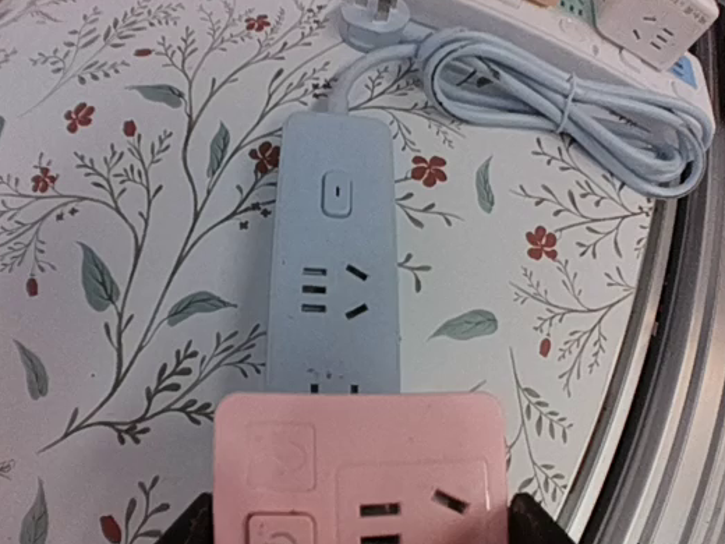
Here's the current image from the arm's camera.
[request] Kindly provide the distance between the spot at (371, 276) and the spot at (59, 21). I need it in inches. Just the number.
[reply] 9.1
[request] what depth is the spot at (682, 88) at
I need it in inches. Just the number.
[reply] 9.3
[request] What distance separates the spot at (60, 345) from the camera (inches)? Just the number.
[reply] 6.2
[request] How much further from the lens than the spot at (371, 276) is the spot at (629, 454) (inches)? Just the number.
[reply] 1.0
[request] What's the z-distance of the spot at (229, 35) from the camera (inches)? Just the number.
[reply] 8.7
[request] What is the distance between the camera and the spot at (633, 209) (inches)? Just the number.
[reply] 9.1
